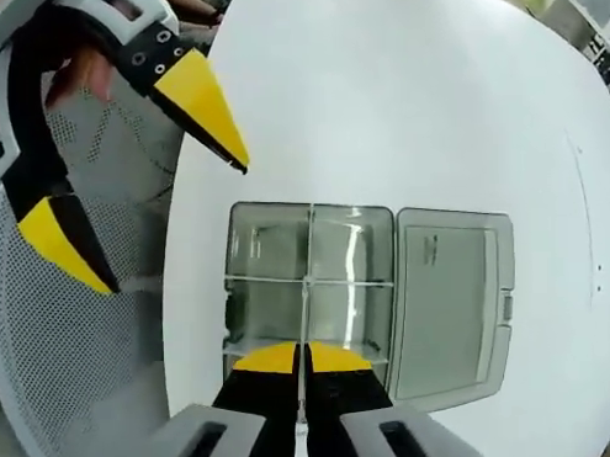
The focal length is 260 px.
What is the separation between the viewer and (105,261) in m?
0.082

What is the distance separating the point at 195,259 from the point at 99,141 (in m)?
0.154

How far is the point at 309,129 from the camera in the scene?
24.0 cm

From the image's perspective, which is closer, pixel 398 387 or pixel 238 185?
pixel 398 387

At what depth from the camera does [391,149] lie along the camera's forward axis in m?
0.235

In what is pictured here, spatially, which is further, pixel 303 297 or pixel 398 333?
pixel 303 297

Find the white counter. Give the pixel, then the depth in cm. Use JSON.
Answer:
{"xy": [396, 88], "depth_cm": 24.9}

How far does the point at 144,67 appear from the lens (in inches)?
2.63

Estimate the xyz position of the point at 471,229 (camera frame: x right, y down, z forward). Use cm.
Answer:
(14.0, 0.1, 18.7)

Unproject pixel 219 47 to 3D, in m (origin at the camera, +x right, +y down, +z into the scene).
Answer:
(-0.109, -0.240, 0.269)

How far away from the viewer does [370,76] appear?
0.252 metres

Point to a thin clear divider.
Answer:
(300, 309)

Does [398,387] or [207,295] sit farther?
[207,295]

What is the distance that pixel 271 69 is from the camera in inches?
10.11

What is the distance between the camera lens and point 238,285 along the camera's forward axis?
0.187 metres

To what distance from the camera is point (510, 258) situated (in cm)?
17.4

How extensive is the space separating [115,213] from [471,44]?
53.8 cm

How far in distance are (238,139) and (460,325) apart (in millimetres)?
212

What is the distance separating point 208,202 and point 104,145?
126 mm

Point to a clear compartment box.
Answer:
(309, 285)
